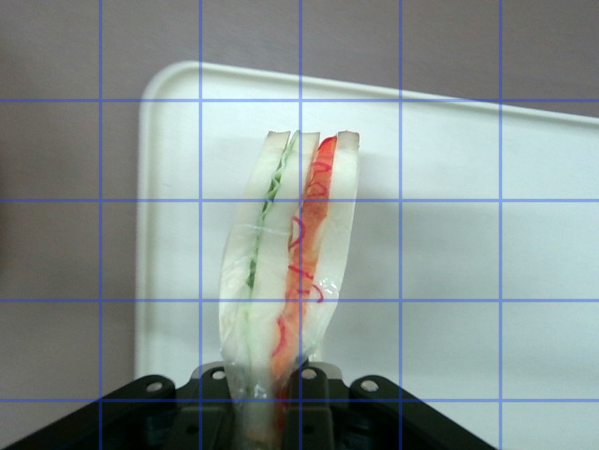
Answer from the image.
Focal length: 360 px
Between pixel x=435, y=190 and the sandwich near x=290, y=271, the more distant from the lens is pixel x=435, y=190.
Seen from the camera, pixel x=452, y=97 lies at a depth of 223 millimeters.
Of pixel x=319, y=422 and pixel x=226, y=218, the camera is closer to pixel x=319, y=422.
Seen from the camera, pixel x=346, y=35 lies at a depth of 217 millimeters.
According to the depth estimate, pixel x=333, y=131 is 229 millimeters from the camera.
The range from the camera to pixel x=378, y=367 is 269 millimeters.
